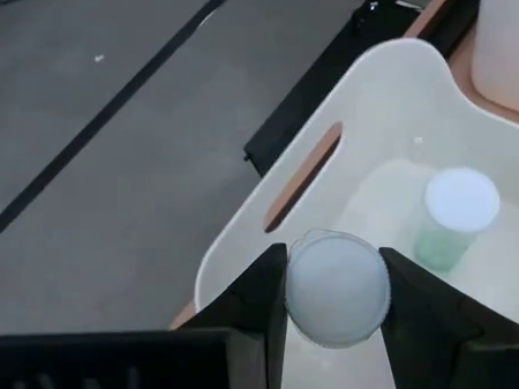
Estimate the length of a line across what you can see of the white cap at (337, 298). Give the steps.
True size ≈ 2.7 cm
Edges: (337, 231), (337, 348)
Apparent size = 348 − 231 = 117 px
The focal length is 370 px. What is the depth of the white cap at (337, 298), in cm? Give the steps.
Depth = focal length × true size ÷ apparent size = 370 × 2.7 ÷ 117 = 8.5 cm
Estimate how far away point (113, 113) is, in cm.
150.2
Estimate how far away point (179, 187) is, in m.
1.293
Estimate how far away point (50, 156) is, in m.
1.458
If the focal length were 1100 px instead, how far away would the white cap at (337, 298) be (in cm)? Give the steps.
Depth = focal length × true size ÷ apparent size = 1100 × 2.7 ÷ 117 = 25.4 cm
